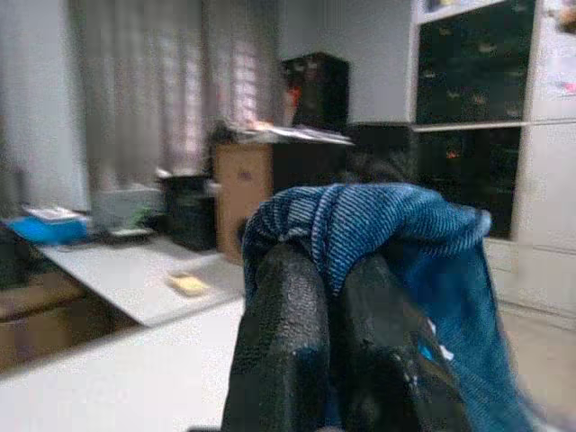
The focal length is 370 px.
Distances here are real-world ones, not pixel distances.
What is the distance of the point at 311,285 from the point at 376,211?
0.025m

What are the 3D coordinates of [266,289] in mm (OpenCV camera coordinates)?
(-5, 14, 69)

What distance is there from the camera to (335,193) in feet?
0.280

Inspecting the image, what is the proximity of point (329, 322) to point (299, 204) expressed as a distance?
0.029 m

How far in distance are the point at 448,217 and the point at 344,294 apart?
0.038 metres

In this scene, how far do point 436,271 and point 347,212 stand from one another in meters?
0.032

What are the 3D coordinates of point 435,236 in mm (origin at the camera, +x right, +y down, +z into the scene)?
(34, 5, 87)

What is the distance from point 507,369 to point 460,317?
0.089 feet

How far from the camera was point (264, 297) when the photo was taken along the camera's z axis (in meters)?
0.068

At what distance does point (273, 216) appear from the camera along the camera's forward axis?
0.296ft

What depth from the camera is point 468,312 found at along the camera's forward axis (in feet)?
0.328

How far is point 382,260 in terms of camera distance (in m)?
0.082

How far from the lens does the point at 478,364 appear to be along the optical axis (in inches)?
4.18

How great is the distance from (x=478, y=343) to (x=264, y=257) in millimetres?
69

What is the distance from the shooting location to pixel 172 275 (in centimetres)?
100.4

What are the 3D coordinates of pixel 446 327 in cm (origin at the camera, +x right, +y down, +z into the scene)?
(4.4, 3.1, 10.3)

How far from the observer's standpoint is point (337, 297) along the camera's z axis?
7.3 cm

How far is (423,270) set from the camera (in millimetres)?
93
